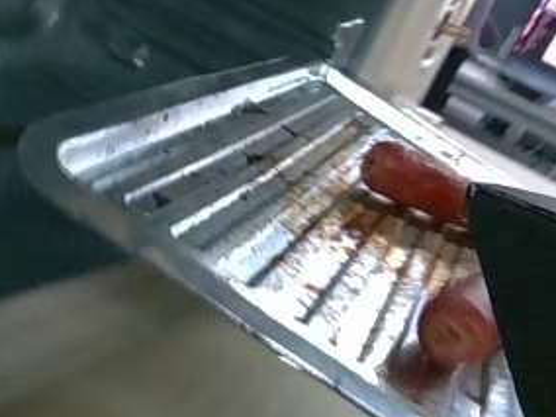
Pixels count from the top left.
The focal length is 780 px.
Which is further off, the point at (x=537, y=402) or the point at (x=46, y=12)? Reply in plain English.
The point at (x=46, y=12).
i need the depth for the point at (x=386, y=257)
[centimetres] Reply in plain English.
24.3 cm, roughly.
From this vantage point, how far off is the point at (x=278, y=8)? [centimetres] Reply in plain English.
Maybe 42.8 cm.
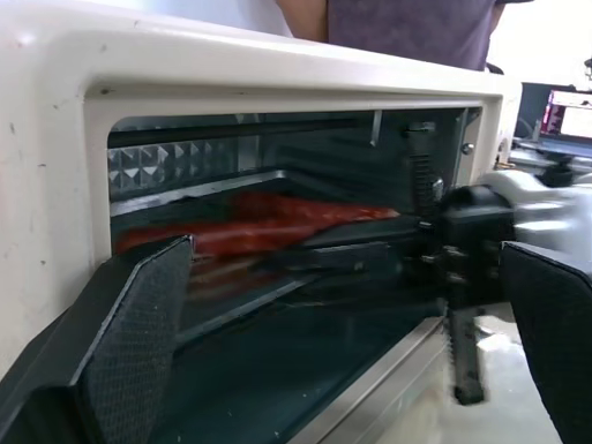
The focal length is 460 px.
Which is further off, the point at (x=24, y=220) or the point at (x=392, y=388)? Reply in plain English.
The point at (x=392, y=388).
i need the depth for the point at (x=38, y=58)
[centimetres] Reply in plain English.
8.5 cm, roughly.
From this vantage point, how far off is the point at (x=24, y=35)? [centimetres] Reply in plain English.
Maybe 8.3 cm.
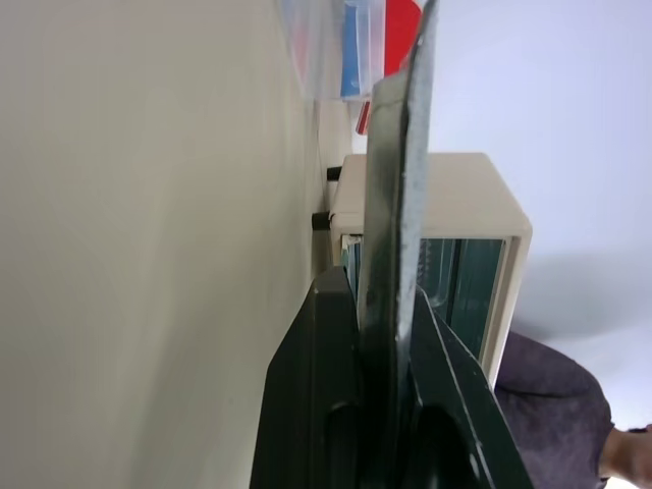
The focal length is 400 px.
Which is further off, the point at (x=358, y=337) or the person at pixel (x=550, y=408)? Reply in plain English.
The person at pixel (x=550, y=408).
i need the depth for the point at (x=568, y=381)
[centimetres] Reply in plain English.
89.3 cm, roughly.
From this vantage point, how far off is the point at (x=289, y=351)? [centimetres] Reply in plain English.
Maybe 6.6 cm.
